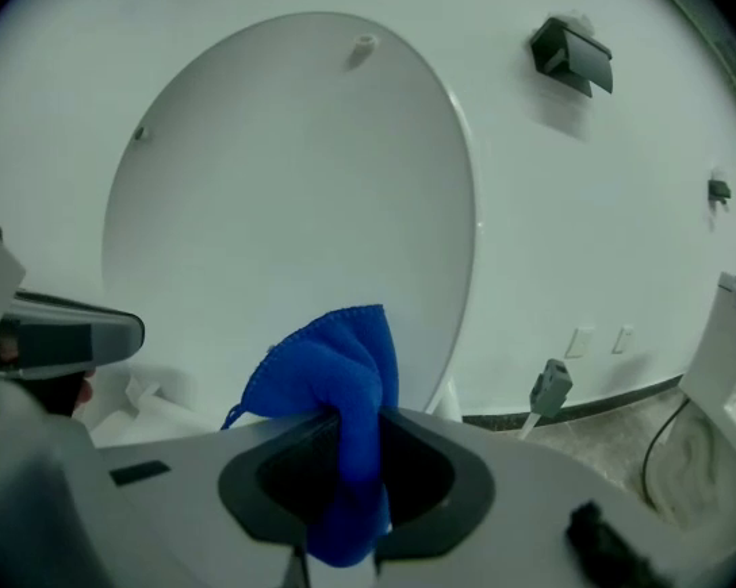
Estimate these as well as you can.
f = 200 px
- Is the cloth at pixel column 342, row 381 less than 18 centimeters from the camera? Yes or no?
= yes
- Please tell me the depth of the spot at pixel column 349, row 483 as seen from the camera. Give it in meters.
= 0.082
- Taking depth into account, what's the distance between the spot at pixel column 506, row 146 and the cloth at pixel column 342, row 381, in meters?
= 0.499
